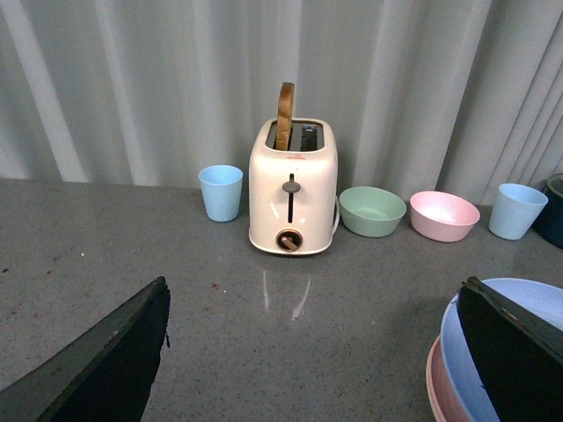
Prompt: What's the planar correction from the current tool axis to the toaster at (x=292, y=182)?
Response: Right 0.3 inches, then down 4.9 inches.

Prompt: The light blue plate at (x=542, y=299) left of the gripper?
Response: Nope.

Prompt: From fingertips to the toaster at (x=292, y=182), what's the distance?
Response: 14.6 inches.

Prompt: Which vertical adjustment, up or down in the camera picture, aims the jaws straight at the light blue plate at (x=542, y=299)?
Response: Down.

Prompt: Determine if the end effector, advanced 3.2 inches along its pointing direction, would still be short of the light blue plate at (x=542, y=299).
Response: Yep.

